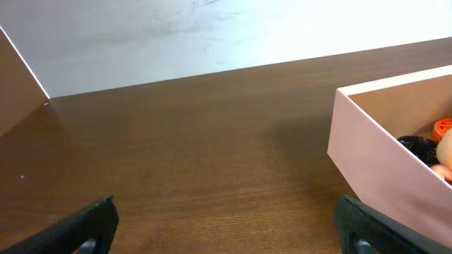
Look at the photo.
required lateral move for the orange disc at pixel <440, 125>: right
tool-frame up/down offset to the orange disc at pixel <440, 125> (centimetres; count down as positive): 5.6
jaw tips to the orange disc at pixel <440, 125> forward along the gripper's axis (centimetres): 19.8
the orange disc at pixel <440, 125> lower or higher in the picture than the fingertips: higher
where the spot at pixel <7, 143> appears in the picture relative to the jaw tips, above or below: above
